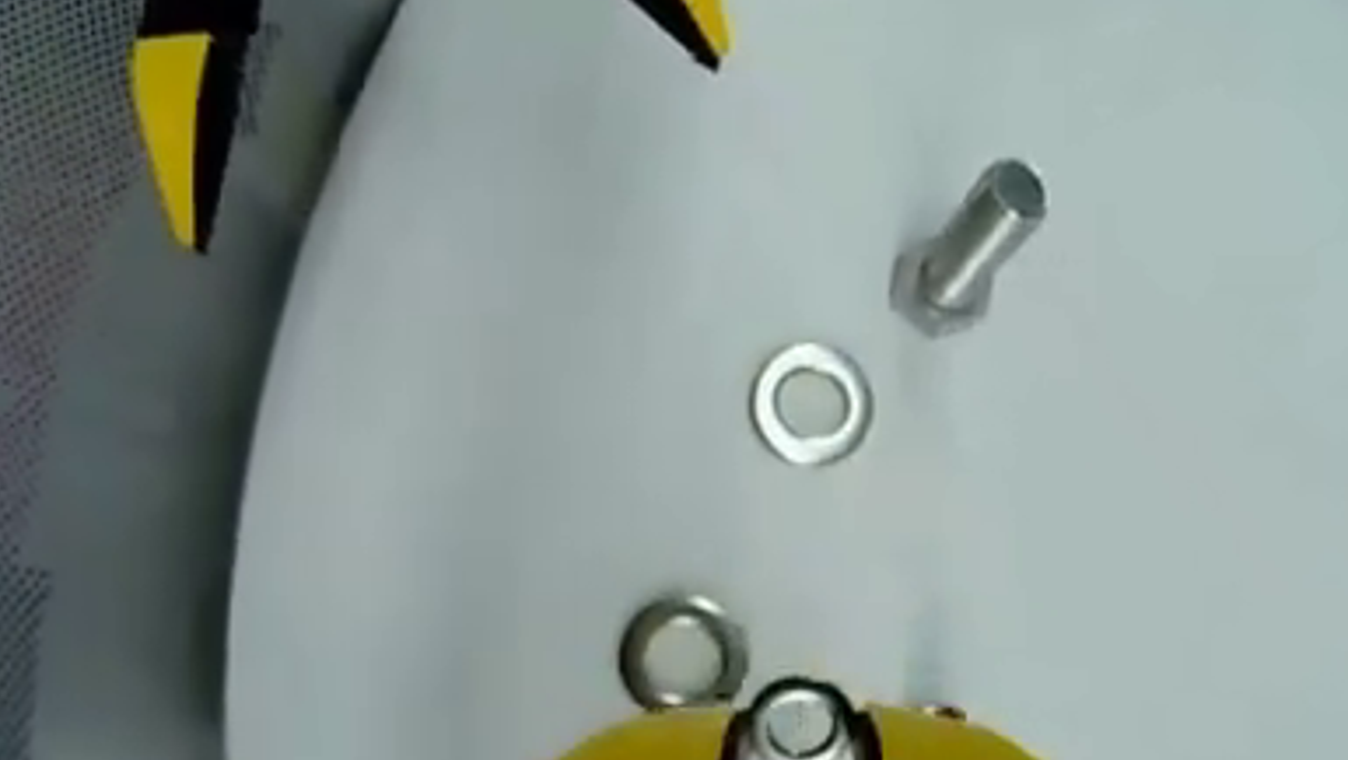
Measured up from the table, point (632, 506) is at 0.0 cm.
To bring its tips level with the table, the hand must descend 7.3 cm.
